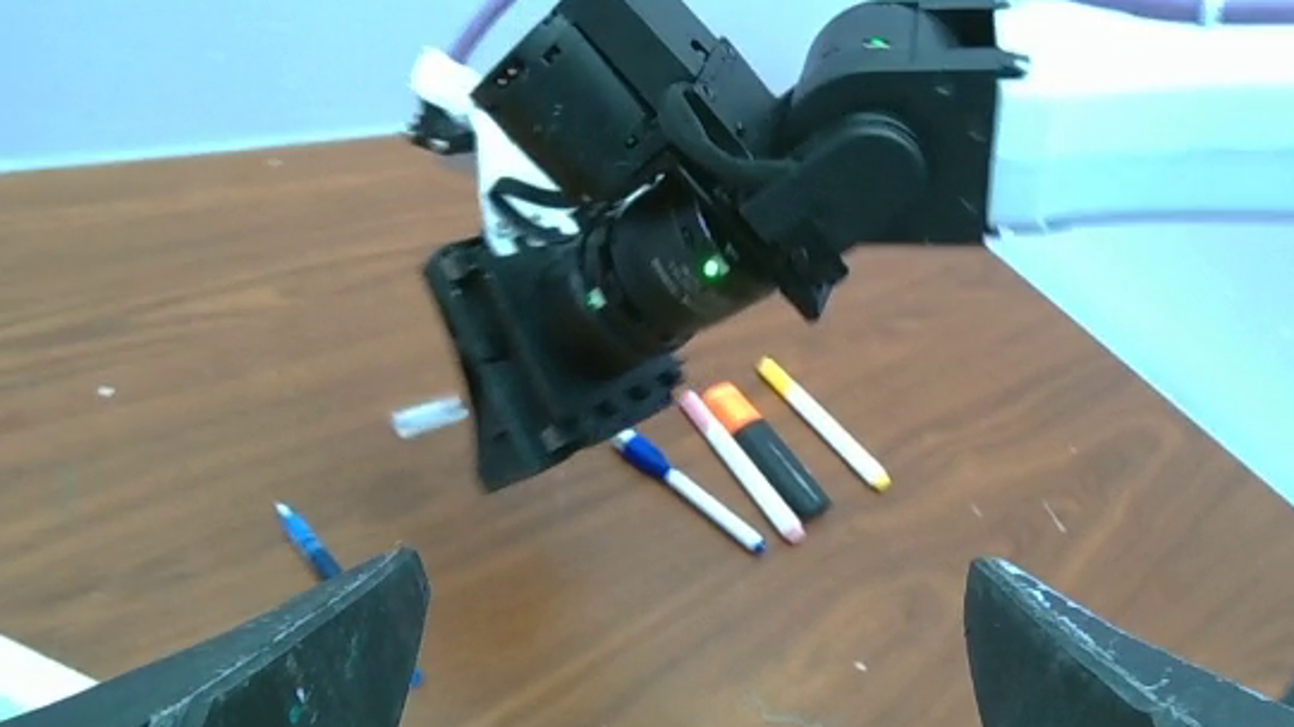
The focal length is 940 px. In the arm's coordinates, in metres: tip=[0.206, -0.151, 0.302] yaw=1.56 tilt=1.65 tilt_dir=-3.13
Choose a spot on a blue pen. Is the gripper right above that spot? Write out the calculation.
Blue pen: at (293, 524)
Spot straight below the gripper: below the image
Error right in the image ≈ -0.140 m
Error up in the image ≈ 0.209 m
Image right, in the arm's axes = (cos(yaw), sin(yaw)) = (cos(1.56), sin(1.56)) = (0.011, 1.000)
Image up, in the arm's axes = (-sin(yaw), cos(yaw)) = (-1.000, 0.011)
Move = error right × image right + error up × image up = -0.140 × (0.011, 1.000) + 0.209 × (-1.000, 0.011) = (-0.211, -0.138) m
New position = tip + move = (0.206, -0.151) + (-0.211, -0.138) = (-0.005, -0.289) m
Length of the move = √((-0.211)² + (-0.138)²) = 0.252 m
Lined up (within 0.02 m)? 0.252 ≥ 0.02, so no
